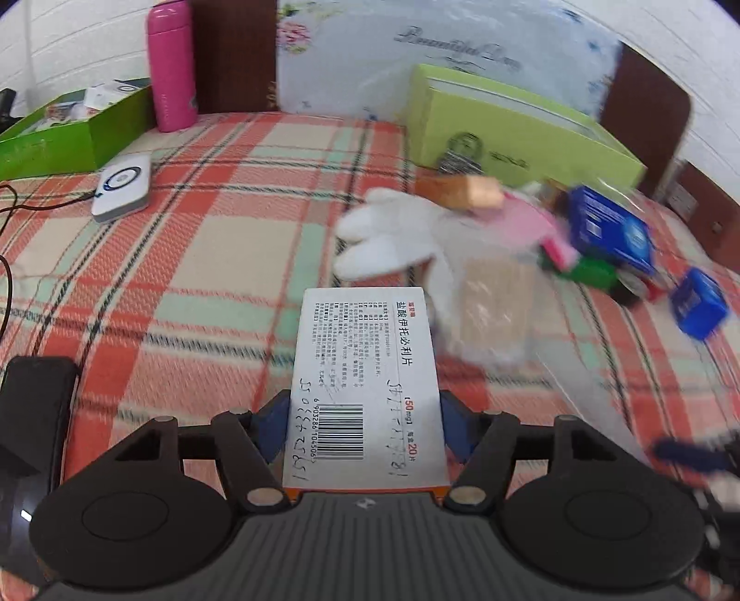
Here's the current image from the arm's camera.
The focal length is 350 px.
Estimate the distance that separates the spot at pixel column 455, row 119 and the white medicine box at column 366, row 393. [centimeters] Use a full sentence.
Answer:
The white medicine box at column 366, row 393 lies at a distance from the spot at pixel column 455, row 119 of about 28.1 cm.
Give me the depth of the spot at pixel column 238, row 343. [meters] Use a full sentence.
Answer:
From the lens, the spot at pixel column 238, row 343 is about 0.185 m away.
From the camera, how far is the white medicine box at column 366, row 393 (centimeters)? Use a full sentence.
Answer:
The depth of the white medicine box at column 366, row 393 is 13.6 cm.
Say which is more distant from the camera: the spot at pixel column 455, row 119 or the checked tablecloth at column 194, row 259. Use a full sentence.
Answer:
Comparing how far the spot at pixel column 455, row 119 and the checked tablecloth at column 194, row 259 are from the camera, the farther is the spot at pixel column 455, row 119.
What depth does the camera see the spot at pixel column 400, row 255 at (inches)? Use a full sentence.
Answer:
The distance from the camera to the spot at pixel column 400, row 255 is 8.5 in.
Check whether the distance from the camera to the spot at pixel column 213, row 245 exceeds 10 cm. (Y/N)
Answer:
Y
